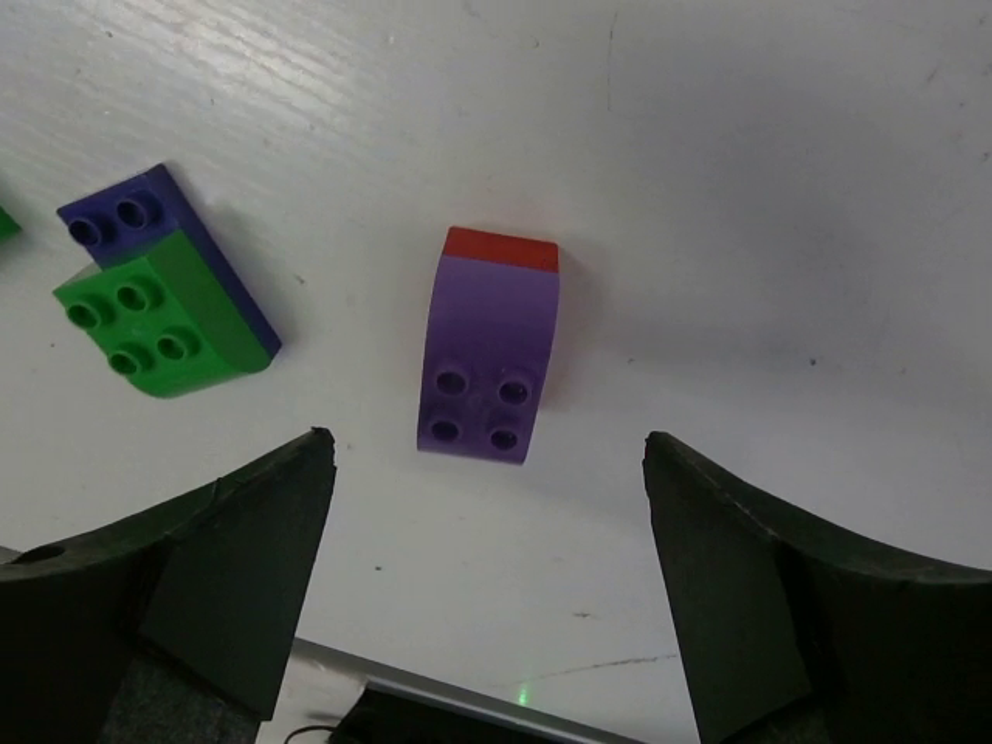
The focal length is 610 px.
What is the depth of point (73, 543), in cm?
8.1
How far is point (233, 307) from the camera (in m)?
0.180
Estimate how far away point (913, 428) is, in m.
0.209
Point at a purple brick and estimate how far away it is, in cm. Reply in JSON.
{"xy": [489, 349], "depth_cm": 15.1}
